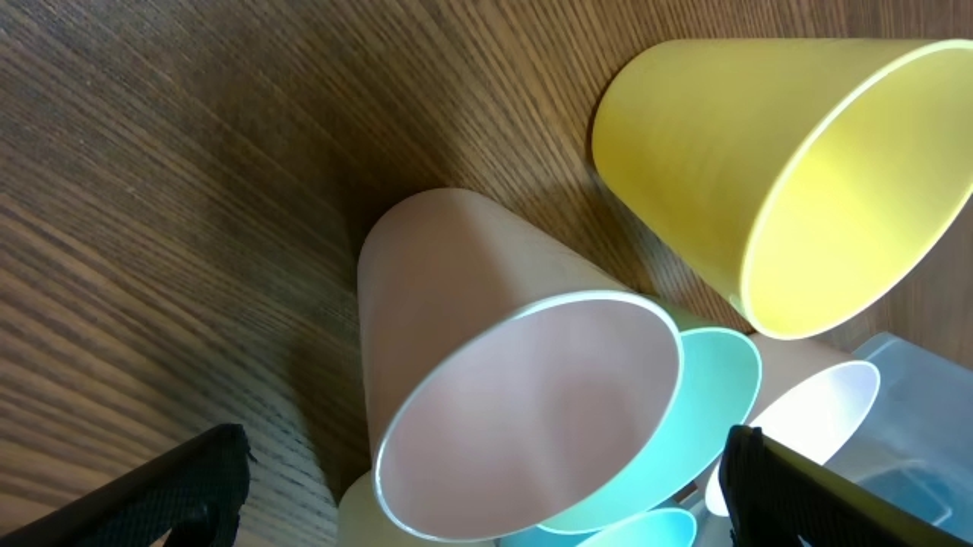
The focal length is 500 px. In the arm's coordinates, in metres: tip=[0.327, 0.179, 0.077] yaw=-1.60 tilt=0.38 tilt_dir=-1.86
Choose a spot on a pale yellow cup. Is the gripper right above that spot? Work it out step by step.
Pale yellow cup: pixel (782, 146)
Spot straight below the gripper: (388, 241)
Gap right in the picture ~ 0.070 m
Gap up in the picture ~ 0.049 m
Picture right, in the arm's axes = (cos(yaw), sin(yaw)) = (cos(-1.60), sin(-1.60)) = (-0.029, -1.000)
Picture up, in the arm's axes = (-sin(yaw), cos(yaw)) = (1.000, -0.029)
Move = gap right * picture right + gap up * picture up = 0.070 * (-0.029, -1.000) + 0.049 * (1.000, -0.029) = (0.047, -0.071) m
Target = tip + move = (0.327, 0.179) + (0.047, -0.071) = (0.374, 0.108) m
Length of the move = sqrt(0.047**2 + (-0.071)**2) = 0.085 m
Lined up (within 0.02 m)? 0.085 >= 0.02, so no
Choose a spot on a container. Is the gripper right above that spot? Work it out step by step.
Container: pixel (522, 356)
Spot straight below the gripper: (388, 241)
Gap right in the picture ~ 0.035 m
Gap up in the picture ~ -0.031 m
Picture right, in the arm's axes = (cos(yaw), sin(yaw)) = (cos(-1.60), sin(-1.60)) = (-0.029, -1.000)
Picture up, in the arm's axes = (-sin(yaw), cos(yaw)) = (1.000, -0.029)
Move = gap right * picture right + gap up * picture up = 0.035 * (-0.029, -1.000) + (-0.031) * (1.000, -0.029) = (-0.032, -0.034) m
Target = tip + move = (0.327, 0.179) + (-0.032, -0.034) = (0.295, 0.145) m
Length of the move = sqrt((-0.032)**2 + (-0.034)**2) = 0.047 m
Lined up (within 0.02 m)? 0.047 >= 0.02, so no
